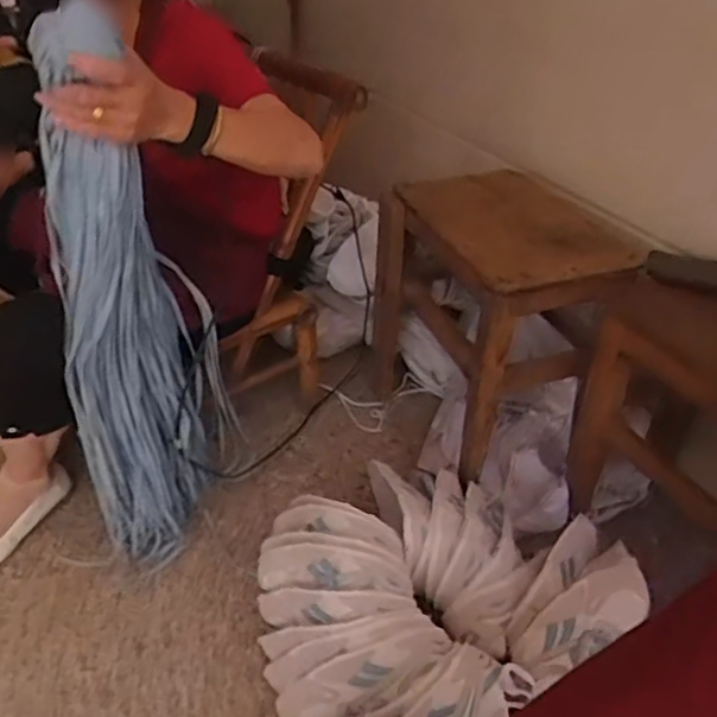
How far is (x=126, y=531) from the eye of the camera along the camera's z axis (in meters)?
1.020

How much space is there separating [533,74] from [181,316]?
25.76 inches

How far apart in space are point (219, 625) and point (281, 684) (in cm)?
16.6

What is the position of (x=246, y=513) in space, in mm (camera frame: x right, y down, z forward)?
(-180, 247, 1148)

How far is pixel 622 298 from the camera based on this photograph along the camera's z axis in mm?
886

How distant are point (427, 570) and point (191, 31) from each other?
2.697 ft

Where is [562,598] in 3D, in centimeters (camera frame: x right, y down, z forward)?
(23.6, 27.8, 83.6)

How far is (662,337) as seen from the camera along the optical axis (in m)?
0.832

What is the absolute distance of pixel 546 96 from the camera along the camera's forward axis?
112.3 cm

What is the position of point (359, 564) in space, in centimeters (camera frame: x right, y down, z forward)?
(0.1, 25.9, 90.7)

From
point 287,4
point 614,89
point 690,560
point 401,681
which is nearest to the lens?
point 401,681

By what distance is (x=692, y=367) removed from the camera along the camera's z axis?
0.801m

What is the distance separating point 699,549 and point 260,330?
28.93 inches

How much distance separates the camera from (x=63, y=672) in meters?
0.935

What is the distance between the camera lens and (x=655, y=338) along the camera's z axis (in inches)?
32.74

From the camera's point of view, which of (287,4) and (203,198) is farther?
(287,4)

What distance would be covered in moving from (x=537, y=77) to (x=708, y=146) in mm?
354

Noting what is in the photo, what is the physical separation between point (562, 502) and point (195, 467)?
0.548 metres

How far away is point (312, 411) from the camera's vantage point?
1323mm

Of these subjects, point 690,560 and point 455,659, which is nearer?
point 455,659

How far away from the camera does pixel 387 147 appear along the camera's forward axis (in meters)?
1.381

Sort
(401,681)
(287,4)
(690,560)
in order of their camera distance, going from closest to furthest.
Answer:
(401,681) < (690,560) < (287,4)

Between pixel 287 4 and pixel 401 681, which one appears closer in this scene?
pixel 401 681
